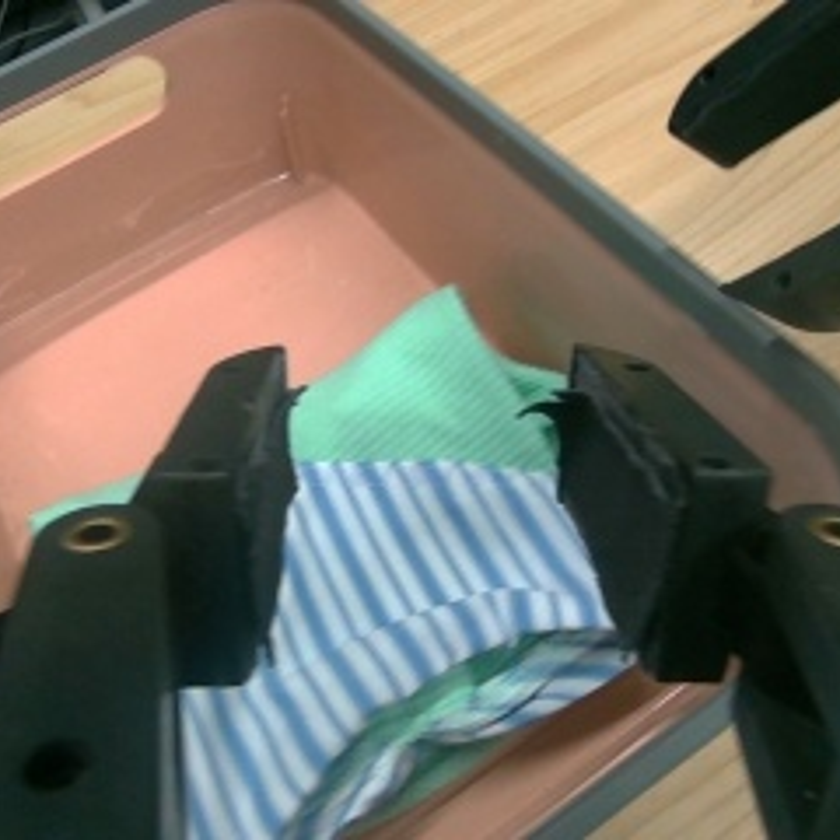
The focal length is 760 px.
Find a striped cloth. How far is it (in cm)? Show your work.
Position in the image: (439, 568)
Endpoints: (402, 463), (402, 775)
Size in pixels = 775 − 463 = 312 px
True size ≈ 8.1 cm
Depth = focal length × true size / size in pixels = 760 × 8.1 / 312 = 19.7 cm
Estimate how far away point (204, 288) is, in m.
0.299
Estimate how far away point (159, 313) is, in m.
0.296
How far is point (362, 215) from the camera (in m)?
0.307
